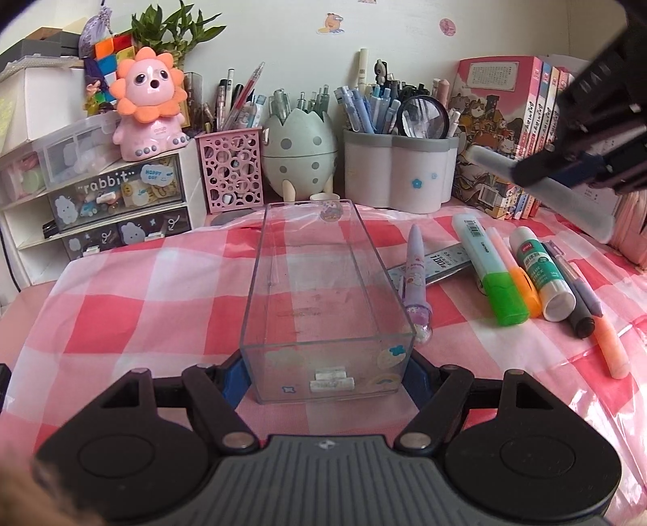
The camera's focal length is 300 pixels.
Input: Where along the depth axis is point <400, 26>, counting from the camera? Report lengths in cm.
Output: Roughly 31.0 cm.
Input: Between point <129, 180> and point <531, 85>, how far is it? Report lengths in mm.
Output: Straight line: 442 mm.
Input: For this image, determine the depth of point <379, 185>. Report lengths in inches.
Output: That's 12.6 in.
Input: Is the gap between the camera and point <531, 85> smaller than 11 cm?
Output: no
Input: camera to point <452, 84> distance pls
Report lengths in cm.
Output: It's roughly 37.4 cm from the lens.
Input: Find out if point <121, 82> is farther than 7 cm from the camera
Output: yes
